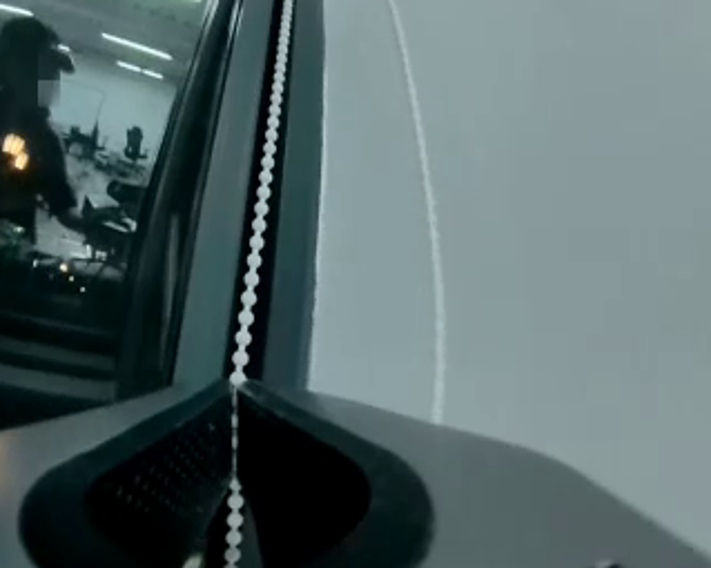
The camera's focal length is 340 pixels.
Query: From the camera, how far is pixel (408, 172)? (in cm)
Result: 16.2 cm.
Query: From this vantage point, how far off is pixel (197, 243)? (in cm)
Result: 17.2 cm.
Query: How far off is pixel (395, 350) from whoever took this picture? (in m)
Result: 0.153 m.
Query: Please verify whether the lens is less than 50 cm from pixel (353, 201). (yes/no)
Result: Yes.
